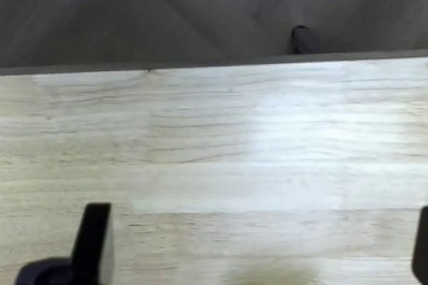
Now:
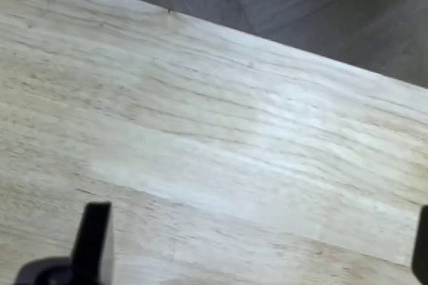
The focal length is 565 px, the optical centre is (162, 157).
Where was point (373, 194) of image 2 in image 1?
[376, 159]
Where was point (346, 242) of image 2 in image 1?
[366, 203]
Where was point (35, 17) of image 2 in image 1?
[50, 111]
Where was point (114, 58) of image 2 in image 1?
[120, 121]
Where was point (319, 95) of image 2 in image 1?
[298, 95]
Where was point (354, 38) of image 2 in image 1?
out of view
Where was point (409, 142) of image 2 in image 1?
[394, 107]
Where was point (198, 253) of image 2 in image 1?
[243, 245]
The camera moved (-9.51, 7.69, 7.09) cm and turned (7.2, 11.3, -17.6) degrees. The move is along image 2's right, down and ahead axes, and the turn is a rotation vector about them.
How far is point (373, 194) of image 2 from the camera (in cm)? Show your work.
In image 1: (376, 159)
Lens distortion: small
With the camera's turn undone = (376, 159) rotated by (-7.2, -11.3, 17.6) degrees = (239, 274)
Shift in x = 239 - 373 = -134 px
Pixels from centre = 239 - 162 = 77 px
Depth = (focal length * move right - pixels from centre * move ahead) / shift = (565 * (-9.51) - 77 * 7.09) / (-134) = (-5373.15 - 545.93) / (-134) = -5919.08 / (-134) = 44.2 cm
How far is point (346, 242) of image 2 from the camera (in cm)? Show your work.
In image 1: (366, 203)
Lens distortion: small
With the camera's turn undone = (366, 203) rotated by (-7.2, -11.3, 17.6) degrees = (219, 313)
Shift in x = 219 - 346 = -127 px
Pixels from centre = 219 - 162 = 57 px
Depth = (focal length * move right - pixels from centre * move ahead) / shift = (565 * (-9.51) - 57 * 7.09) / (-127) = (-5373.15 - 404.13) / (-127) = -5777.28 / (-127) = 45.5 cm
